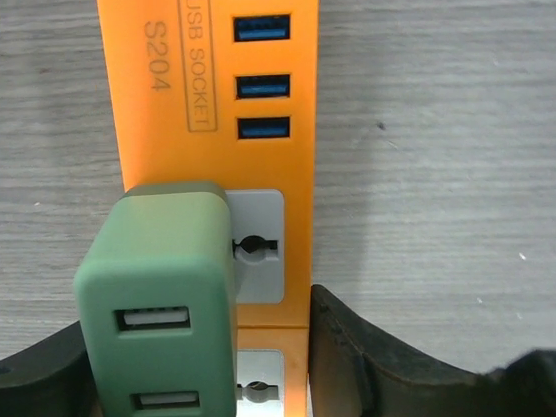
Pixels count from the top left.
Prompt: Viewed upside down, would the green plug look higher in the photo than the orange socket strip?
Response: yes

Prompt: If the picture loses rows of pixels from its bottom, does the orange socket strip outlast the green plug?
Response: yes

